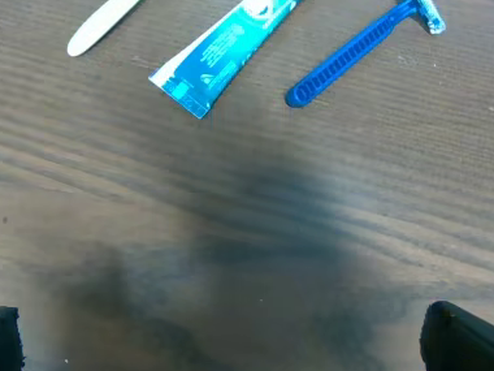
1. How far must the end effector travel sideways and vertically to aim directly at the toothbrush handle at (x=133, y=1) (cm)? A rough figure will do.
Adjust 4 cm to the left and 6 cm up.
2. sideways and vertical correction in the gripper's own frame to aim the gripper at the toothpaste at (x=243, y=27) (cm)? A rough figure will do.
The alignment correction needed for the toothpaste at (x=243, y=27) in the gripper frame is 2 cm to the right and 5 cm up.
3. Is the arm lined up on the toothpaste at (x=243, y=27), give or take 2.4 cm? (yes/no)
No
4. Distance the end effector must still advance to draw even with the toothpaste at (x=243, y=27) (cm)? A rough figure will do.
16 cm more.
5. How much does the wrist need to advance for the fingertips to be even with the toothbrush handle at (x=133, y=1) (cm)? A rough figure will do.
The toothbrush handle at (x=133, y=1): 18 cm.
